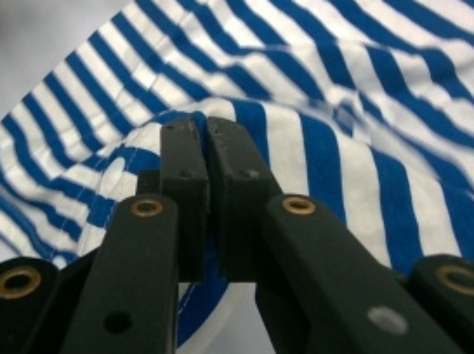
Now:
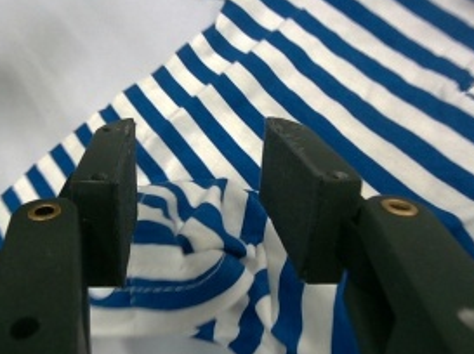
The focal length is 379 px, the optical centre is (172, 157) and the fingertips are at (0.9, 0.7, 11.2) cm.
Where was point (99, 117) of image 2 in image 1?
[136, 7]
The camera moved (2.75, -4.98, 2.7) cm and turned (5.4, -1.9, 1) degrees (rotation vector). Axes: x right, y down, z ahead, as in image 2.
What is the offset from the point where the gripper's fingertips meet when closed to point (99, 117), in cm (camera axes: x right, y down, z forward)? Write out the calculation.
Match in image 1: (136, 7)
Lens distortion: small
Without the rotation = (136, 7) rotated by (-5.4, 1.9, -1) degrees = (147, 48)
Shift in y = 48 - 117 = -69 px
Pixels from centre = 48 - 157 = -109 px
Depth = (focal length * move down - pixels from centre * move ahead) / shift = (379 * (-4.98) - (-109) * 2.7) / (-69) = (-1887.42 - (-294.3)) / (-69) = -1593.12 / (-69) = 23.1 cm
Right of the camera = (x - centre x) * depth / focal length = (99 - 172) * 23.1 / 379 = -4.4 cm
Down from the camera = (y - centre y) * depth / focal length = (117 - 157) * 23.1 / 379 = -2.4 cm
Offset = (right, down, depth) - fingertips = (-4.4, -2.4, 23.1) - (0.9, 0.7, 11.2) = (-5.3, -3.1, 11.9) cm
Between the fingers? no
